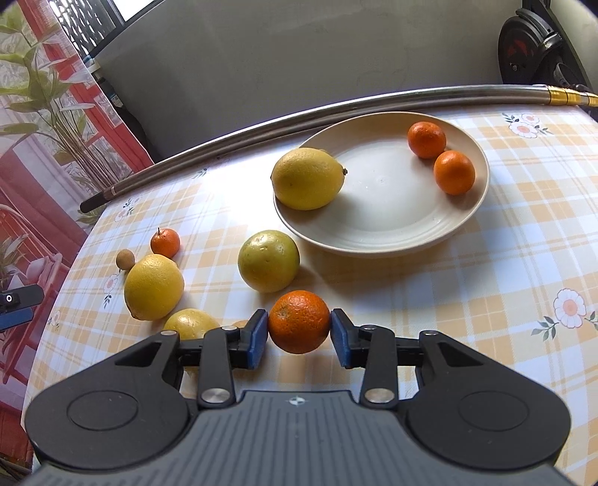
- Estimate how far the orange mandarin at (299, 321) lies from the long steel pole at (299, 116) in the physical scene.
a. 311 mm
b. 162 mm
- a
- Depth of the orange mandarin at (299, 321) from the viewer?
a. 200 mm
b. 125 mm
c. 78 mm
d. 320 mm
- b
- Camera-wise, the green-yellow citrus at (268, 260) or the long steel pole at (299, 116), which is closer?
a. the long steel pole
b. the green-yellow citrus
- b
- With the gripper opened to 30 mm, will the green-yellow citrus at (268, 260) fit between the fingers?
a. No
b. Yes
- a
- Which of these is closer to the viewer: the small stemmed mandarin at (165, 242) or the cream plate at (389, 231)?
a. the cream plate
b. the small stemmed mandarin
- a
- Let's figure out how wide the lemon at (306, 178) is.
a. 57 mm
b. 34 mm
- a
